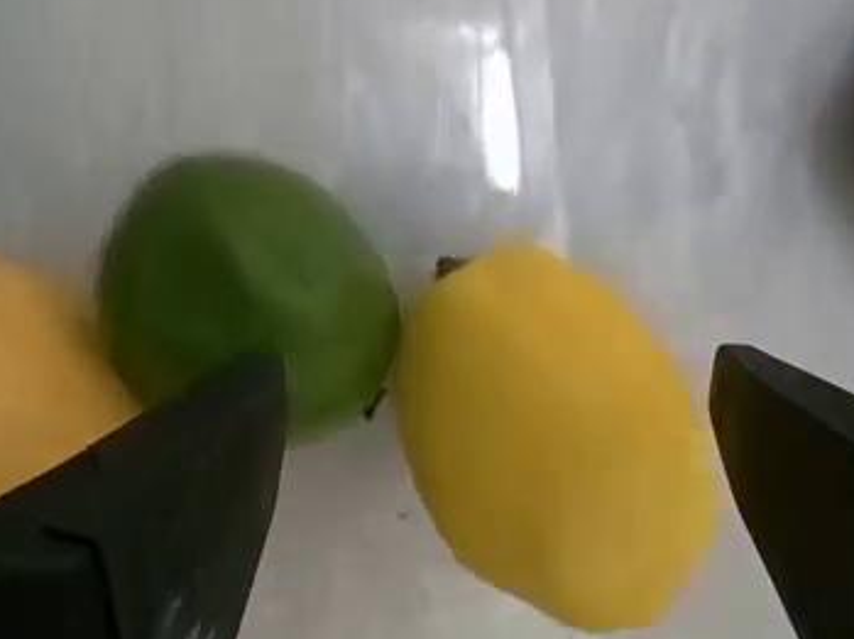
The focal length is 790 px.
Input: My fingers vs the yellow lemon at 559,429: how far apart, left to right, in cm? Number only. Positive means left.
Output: -1.2
